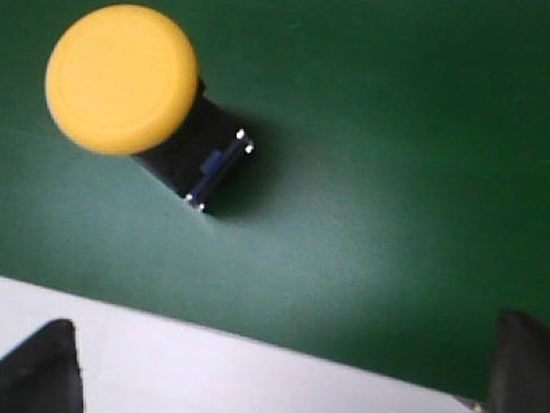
jaw tips to the yellow button seen at (121, 73) forward along the gripper's axis: 55 millimetres.
gripper-frame up/down to the yellow button seen at (121, 73): 41 millimetres up.
the yellow button seen at (121, 73) lateral side vs the fingertips: Left.
